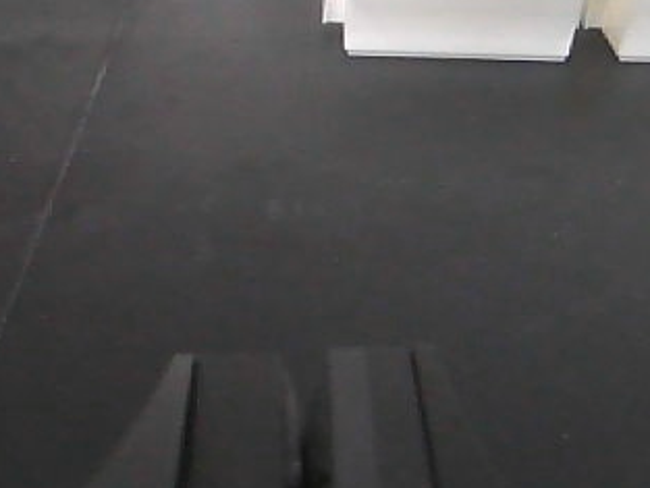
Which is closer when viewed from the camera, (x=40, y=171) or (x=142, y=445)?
(x=142, y=445)

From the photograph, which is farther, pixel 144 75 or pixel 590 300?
pixel 144 75

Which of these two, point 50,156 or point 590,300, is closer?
point 590,300

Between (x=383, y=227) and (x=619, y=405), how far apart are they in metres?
0.129

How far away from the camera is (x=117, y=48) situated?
23.07 inches

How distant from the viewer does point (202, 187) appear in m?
0.464

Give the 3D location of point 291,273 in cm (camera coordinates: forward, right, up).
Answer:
(41.3, -1.3, -1.2)

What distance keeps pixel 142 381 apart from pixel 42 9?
0.355 meters

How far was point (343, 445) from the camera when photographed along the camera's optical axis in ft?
0.315

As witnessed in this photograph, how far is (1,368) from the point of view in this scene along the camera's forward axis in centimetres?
36.0

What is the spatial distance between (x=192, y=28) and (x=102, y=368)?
1.012 feet

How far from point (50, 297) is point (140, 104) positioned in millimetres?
164

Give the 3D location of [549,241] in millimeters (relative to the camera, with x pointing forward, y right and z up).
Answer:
(440, 95, 1)

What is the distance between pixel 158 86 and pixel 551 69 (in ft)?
0.731

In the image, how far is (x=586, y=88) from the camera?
1.854 feet

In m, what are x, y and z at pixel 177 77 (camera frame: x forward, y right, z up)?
(0.560, -0.081, 0.092)

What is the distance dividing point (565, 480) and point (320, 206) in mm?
173

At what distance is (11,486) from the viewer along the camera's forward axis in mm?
318

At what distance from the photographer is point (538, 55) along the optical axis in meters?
0.592

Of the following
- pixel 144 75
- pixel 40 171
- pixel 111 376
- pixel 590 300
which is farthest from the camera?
pixel 144 75

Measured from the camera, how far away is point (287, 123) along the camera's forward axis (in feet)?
1.705

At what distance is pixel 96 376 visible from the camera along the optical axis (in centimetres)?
36.0

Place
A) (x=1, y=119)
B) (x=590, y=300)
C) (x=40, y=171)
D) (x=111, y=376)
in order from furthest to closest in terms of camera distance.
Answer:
(x=1, y=119) → (x=40, y=171) → (x=590, y=300) → (x=111, y=376)
